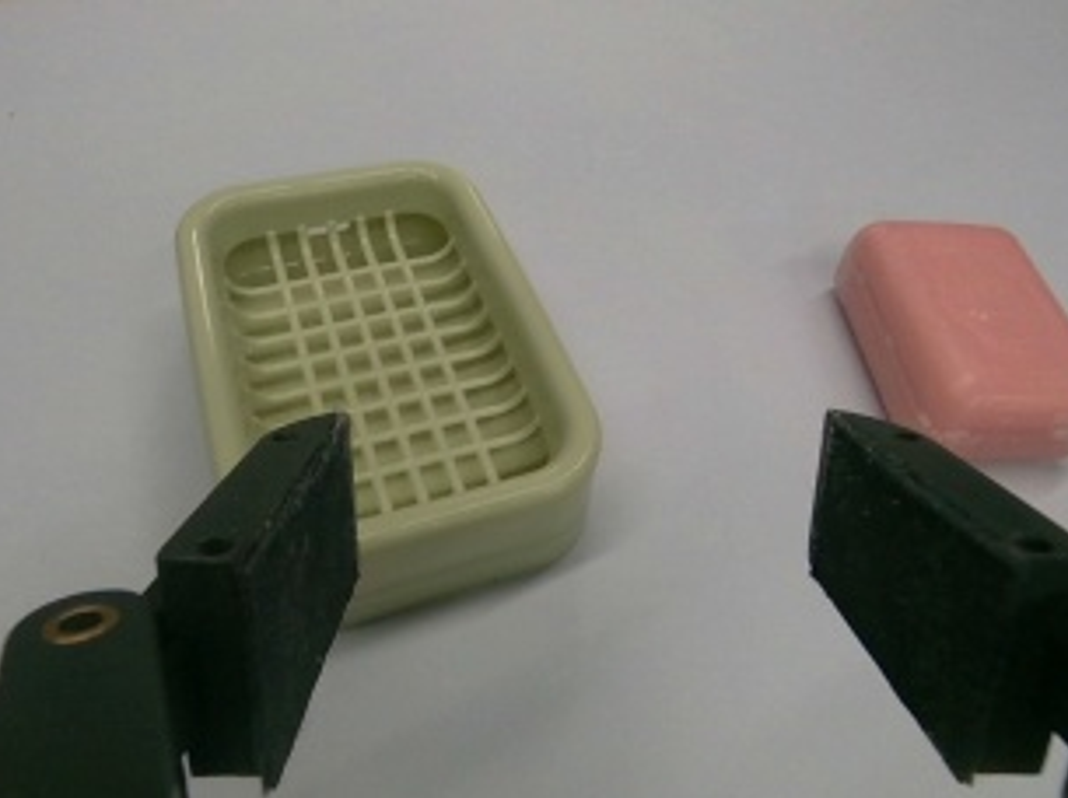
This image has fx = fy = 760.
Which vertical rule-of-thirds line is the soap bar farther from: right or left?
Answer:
left
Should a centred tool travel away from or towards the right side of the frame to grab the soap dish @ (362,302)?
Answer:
away from
